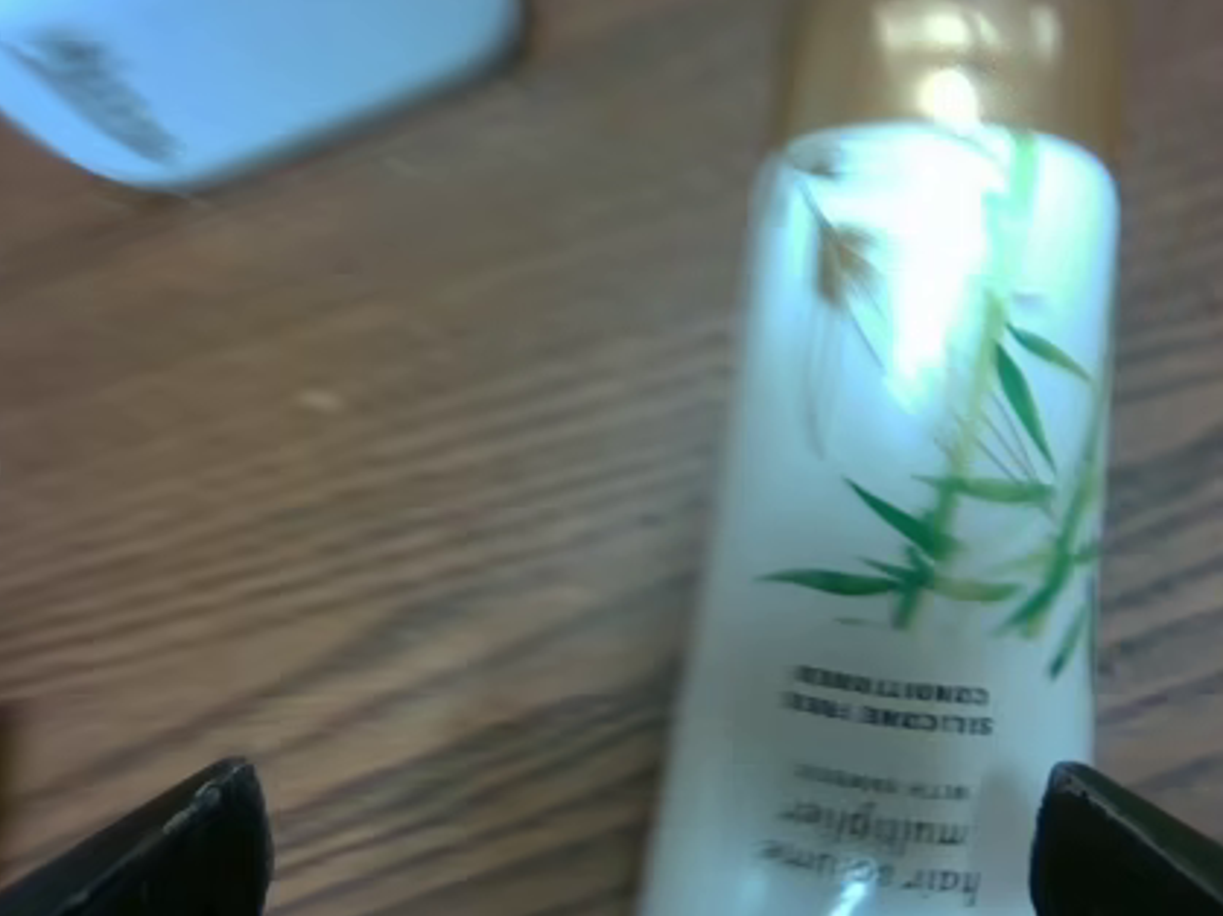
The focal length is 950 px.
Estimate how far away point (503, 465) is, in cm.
17.2
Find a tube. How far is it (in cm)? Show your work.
Pixel: (891, 672)
Endpoints: (728, 452), (1100, 512)
Size in the image = √((1100 - 728)² + (512 - 452)²) = 377 px
Physical size ≈ 4.7 cm
Distance from the camera = focal length · physical size / size in the image = 950 · 4.7 / 377 = 11.8 cm
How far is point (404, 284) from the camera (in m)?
0.181
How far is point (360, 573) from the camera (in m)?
0.174
